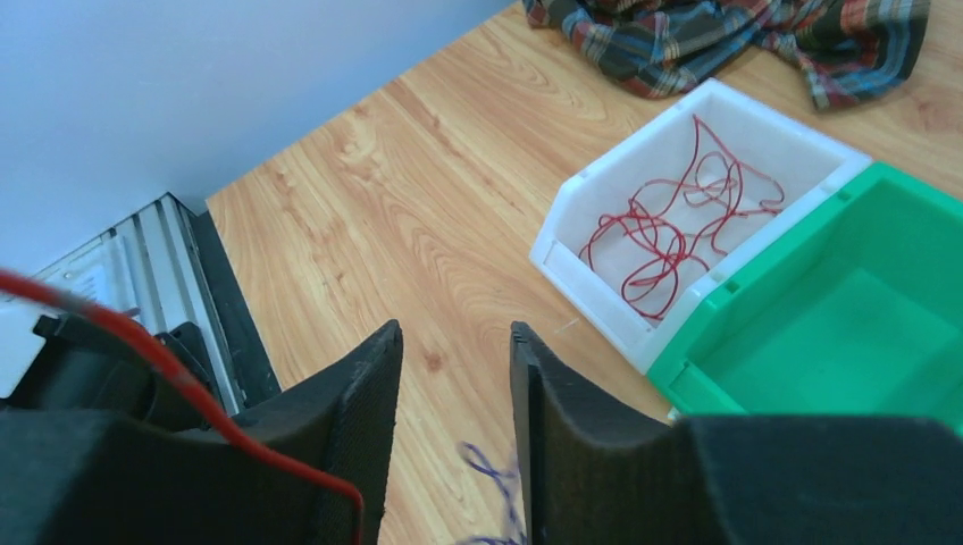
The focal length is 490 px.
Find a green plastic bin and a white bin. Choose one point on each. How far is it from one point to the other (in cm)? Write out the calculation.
Green plastic bin: pixel (823, 335), depth ≈ 31.4 cm
White bin: pixel (794, 153), depth ≈ 32.0 cm
Difference across the image ≈ 12.0 cm
Depth difference = 32.0 - 31.4 = 0.6 cm
Total distance = √(difference across the image² + depth difference²) = √(12.0² + 0.6²) = 12.0 cm
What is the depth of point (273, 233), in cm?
49.8
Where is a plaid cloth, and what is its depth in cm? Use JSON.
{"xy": [656, 42], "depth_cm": 44.7}
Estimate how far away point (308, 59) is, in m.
0.565
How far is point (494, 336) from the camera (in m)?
0.375
